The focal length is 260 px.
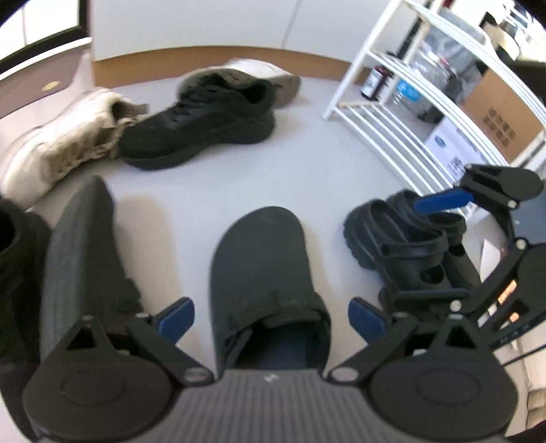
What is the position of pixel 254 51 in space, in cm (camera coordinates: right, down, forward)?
(-4.9, -50.0, 52.8)

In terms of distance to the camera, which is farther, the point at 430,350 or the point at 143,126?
the point at 143,126

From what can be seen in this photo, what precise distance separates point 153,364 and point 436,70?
3.420 ft

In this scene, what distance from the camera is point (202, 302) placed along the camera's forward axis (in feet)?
0.935

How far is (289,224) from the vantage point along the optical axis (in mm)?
294

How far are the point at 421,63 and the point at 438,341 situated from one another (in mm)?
966

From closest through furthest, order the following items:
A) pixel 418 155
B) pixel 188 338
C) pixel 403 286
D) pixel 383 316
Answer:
pixel 383 316 → pixel 188 338 → pixel 403 286 → pixel 418 155

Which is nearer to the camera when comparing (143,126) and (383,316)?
(383,316)

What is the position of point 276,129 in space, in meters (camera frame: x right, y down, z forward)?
(0.008, -0.228, 0.482)

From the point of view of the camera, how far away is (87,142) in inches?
10.65

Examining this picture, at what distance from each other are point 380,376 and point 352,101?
2.666 ft

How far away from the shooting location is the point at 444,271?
33.2cm

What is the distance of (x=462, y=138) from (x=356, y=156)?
0.353 m

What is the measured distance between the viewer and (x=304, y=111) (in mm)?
552

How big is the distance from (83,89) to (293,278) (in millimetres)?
679

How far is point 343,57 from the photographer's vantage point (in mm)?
635

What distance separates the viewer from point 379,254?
1.083 ft

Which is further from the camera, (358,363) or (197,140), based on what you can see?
(197,140)

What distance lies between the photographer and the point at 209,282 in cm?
29.9

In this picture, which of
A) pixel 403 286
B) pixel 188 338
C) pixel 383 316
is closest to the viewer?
pixel 383 316

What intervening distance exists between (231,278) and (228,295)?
1.9cm

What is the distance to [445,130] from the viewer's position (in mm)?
536

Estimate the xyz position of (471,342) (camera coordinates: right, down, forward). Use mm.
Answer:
(70, 36, 62)
